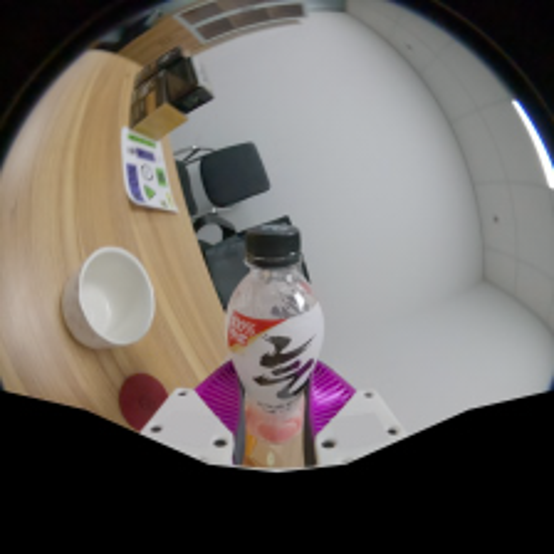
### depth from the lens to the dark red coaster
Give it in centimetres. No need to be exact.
20

